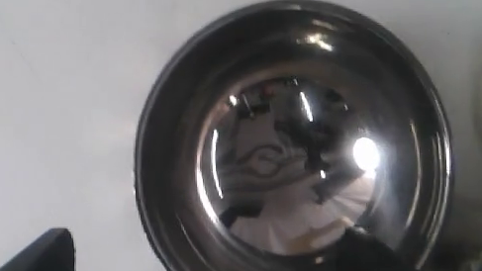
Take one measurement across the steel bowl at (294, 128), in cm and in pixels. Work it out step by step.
True size ~ 11.7 cm
Edge pixels: (162, 262), (419, 63)
Apparent size = sqrt((419 - 162)**2 + (262 - 63)**2) = 325 px
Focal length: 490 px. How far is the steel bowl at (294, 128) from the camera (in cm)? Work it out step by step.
Distance from the camera = focal length * true size / apparent size = 490 * 11.7 / 325 = 17.6 cm
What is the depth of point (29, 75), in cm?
22.7
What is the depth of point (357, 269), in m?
0.106
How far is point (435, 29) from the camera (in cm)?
25.2
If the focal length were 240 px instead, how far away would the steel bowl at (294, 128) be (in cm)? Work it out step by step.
Distance from the camera = focal length * true size / apparent size = 240 * 11.7 / 325 = 8.6 cm
